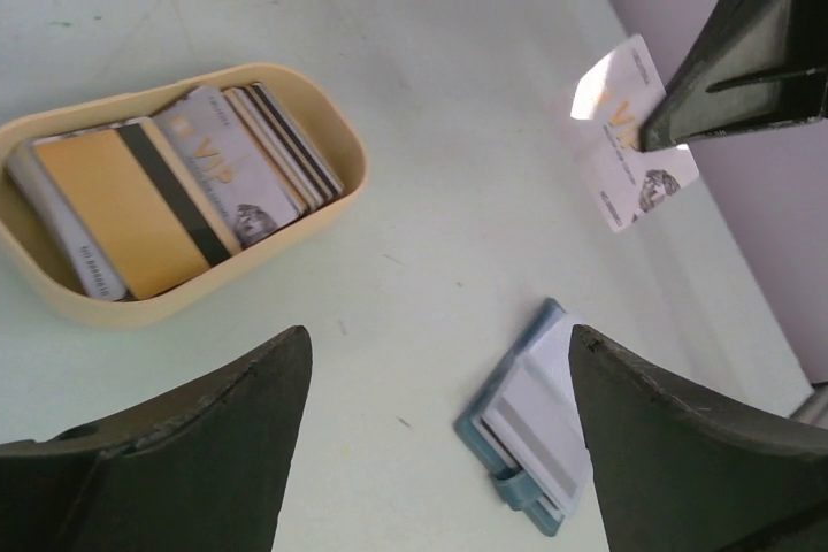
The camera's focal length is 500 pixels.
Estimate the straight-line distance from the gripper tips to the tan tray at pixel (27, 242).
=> ~19.4 centimeters
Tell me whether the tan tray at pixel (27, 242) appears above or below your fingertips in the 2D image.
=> above
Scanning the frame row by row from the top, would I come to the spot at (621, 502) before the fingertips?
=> no
